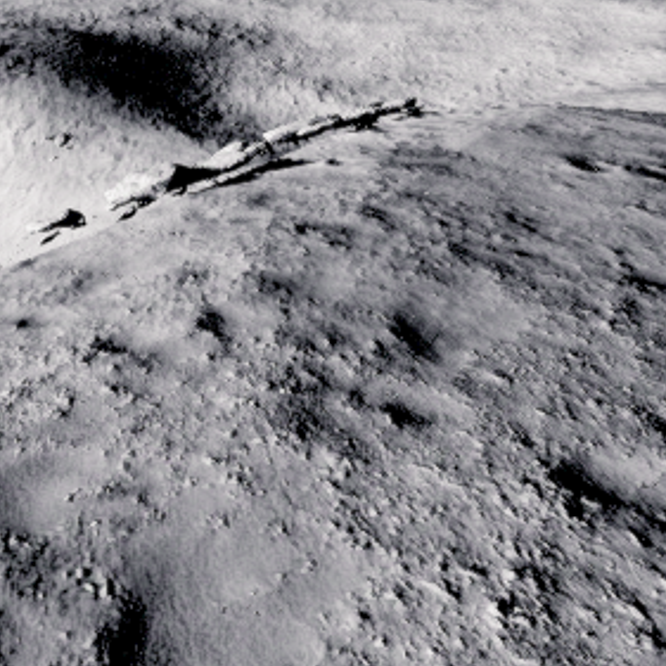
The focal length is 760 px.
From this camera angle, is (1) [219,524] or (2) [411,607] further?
(1) [219,524]

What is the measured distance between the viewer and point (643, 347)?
7310mm

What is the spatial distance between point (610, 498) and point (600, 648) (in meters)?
1.28

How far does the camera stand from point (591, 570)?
4710 mm

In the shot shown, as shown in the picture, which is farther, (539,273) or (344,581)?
(539,273)

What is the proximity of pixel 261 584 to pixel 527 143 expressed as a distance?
12723 mm

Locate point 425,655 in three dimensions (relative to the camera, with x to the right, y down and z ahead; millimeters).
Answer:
(429, 1587, 4080)

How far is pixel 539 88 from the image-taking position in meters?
73.7

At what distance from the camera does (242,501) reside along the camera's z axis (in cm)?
503

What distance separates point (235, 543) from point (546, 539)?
187cm

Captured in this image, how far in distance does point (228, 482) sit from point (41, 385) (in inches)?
84.0

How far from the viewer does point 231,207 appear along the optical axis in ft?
39.3

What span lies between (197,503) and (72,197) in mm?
55589

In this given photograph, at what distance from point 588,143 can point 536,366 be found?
993 centimetres

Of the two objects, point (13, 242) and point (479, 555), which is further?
point (13, 242)

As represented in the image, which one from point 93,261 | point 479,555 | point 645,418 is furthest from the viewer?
point 93,261

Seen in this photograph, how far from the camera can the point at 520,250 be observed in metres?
9.57

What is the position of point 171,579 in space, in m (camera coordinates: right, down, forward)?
(-0.94, 1.37, 4.38)

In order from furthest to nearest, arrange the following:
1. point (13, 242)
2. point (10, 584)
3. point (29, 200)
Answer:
1. point (29, 200)
2. point (13, 242)
3. point (10, 584)

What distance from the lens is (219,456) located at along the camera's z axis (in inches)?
214

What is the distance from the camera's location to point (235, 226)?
35.2ft

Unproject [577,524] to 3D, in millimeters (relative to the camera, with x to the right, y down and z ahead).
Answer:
(1463, 1148, 5051)

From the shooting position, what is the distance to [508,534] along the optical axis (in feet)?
16.2
